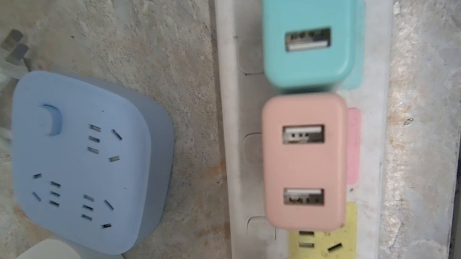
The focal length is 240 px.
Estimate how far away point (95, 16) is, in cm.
15.8
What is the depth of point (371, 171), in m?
0.114
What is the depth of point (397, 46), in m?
0.128
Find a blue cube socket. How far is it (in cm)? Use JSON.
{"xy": [91, 146], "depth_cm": 14.3}
